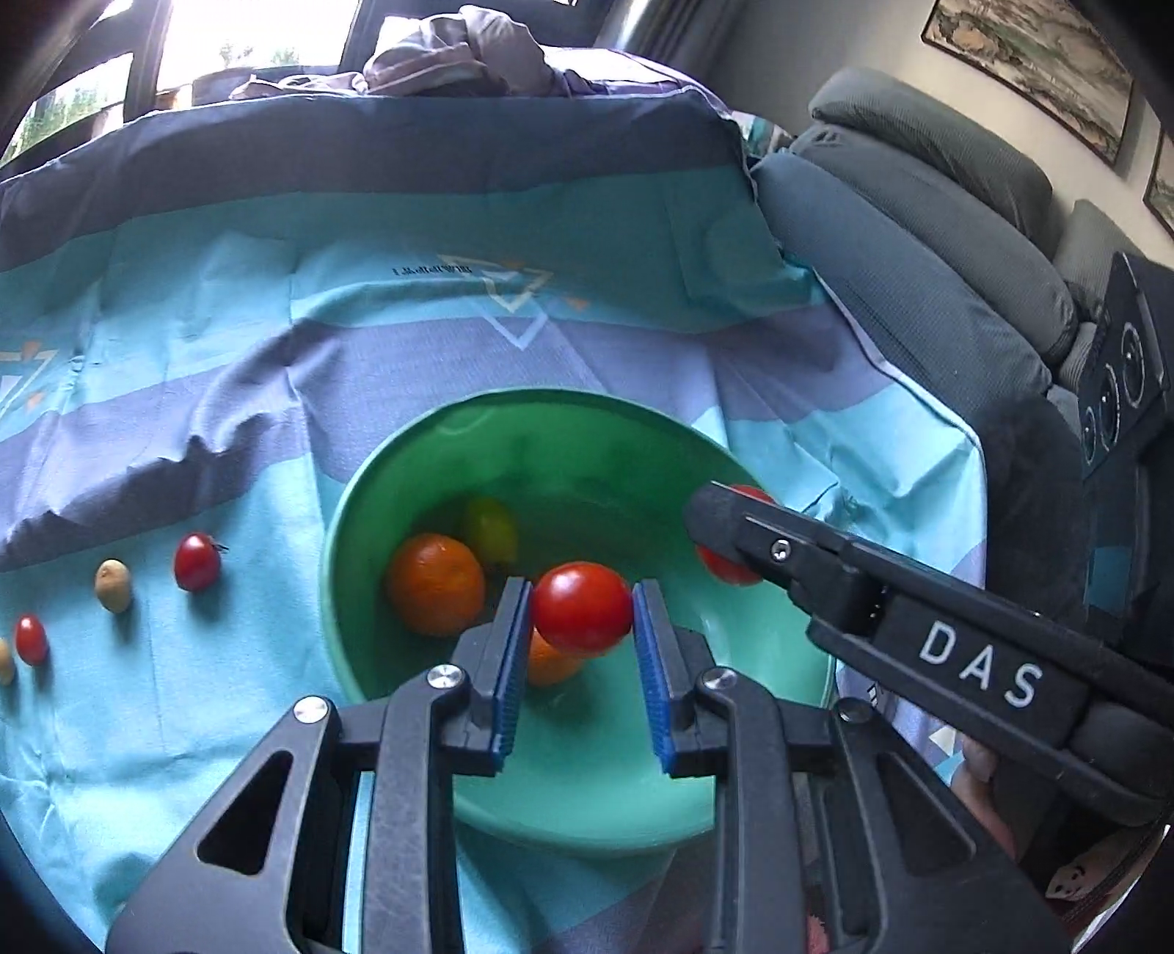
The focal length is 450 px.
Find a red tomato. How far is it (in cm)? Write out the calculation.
Position in the image: (580, 610)
Opposite edges: (582, 562), (582, 656)
Size in the image = 656 − 562 = 94 px
Physical size ≈ 2.6 cm
Distance = focal length × physical size ÷ size in the image = 450 × 2.6 ÷ 94 = 12.4 cm
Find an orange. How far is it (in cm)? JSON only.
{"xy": [434, 581], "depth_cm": 17.7}
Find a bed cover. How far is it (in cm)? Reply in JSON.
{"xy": [234, 293], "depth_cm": 30.3}
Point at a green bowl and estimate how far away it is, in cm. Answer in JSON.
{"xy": [596, 478], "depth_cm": 26.3}
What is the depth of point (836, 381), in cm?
52.2
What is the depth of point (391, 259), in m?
0.414
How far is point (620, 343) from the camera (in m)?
0.449
